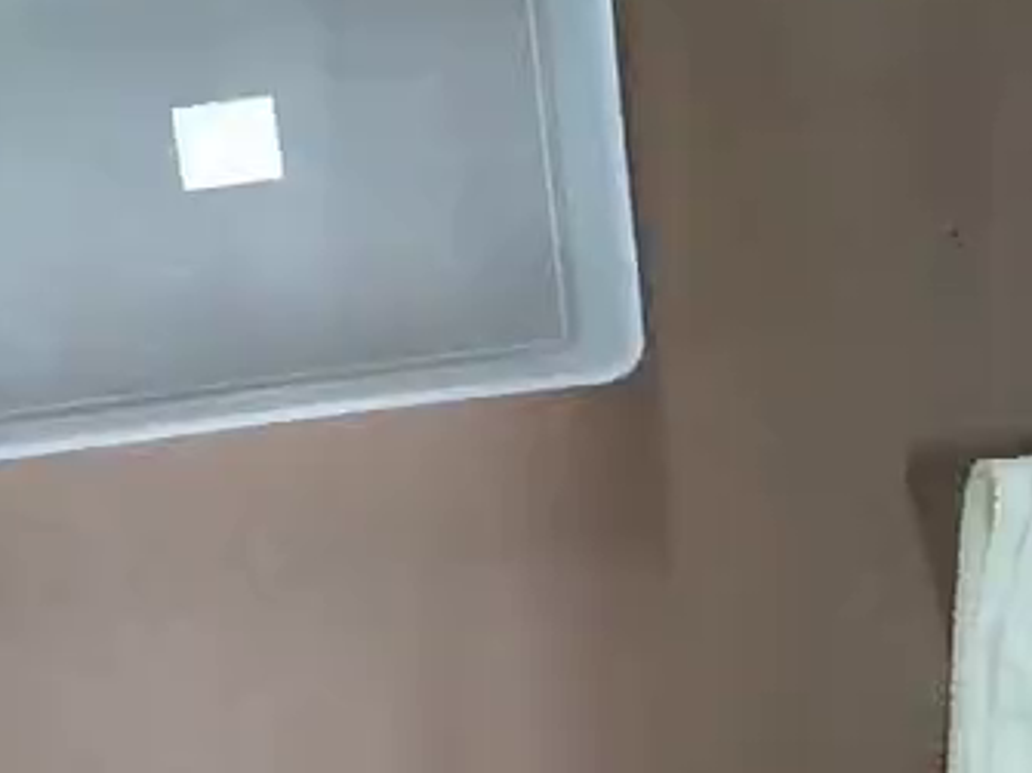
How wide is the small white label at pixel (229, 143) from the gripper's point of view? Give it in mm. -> 47 millimeters.
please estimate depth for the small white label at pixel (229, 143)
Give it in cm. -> 53.4 centimeters.
